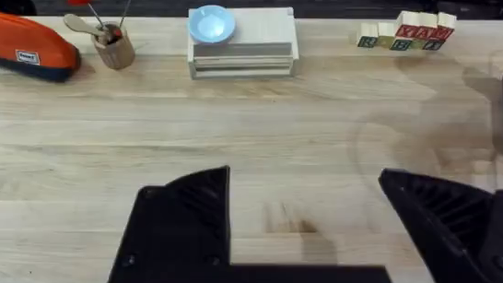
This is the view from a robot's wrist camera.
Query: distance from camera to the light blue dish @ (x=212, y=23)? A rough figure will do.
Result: 57 cm
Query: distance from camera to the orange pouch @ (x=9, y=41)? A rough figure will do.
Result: 55 cm
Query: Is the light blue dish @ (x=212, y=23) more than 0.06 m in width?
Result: yes
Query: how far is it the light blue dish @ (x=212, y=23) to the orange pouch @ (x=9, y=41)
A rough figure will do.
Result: 33 cm
